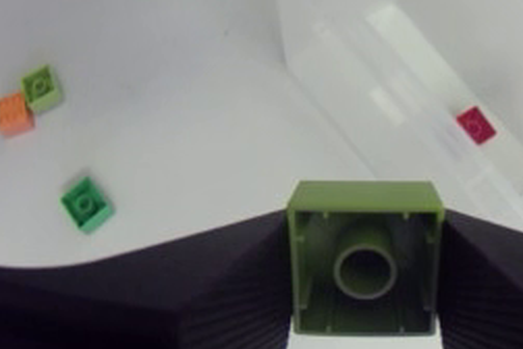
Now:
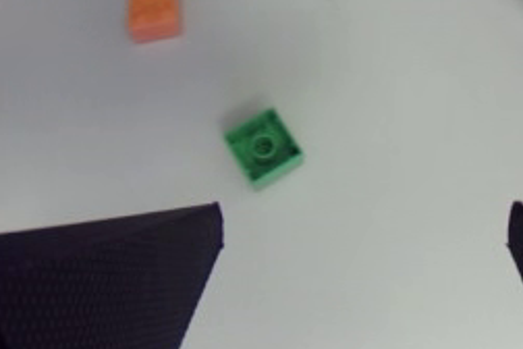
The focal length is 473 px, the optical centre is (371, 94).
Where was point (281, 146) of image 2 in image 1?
[95, 202]
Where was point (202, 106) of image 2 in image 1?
[49, 179]
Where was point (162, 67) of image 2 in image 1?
[23, 153]
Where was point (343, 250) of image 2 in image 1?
hidden
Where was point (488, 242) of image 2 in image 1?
hidden
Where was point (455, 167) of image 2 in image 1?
[222, 205]
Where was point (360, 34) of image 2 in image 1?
[151, 111]
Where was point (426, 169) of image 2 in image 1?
[200, 208]
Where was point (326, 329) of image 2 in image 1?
hidden
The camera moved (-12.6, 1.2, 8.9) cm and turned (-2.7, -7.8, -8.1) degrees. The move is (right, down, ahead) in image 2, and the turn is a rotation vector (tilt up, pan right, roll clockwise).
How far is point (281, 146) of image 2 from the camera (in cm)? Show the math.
Match in image 1: (95, 202)
Lens distortion: too large to triangulate
Depth by eye ≈ 25.2 cm
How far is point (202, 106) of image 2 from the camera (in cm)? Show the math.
Match in image 1: (49, 179)
Lens distortion: too large to triangulate
Depth by eye ≈ 26.7 cm
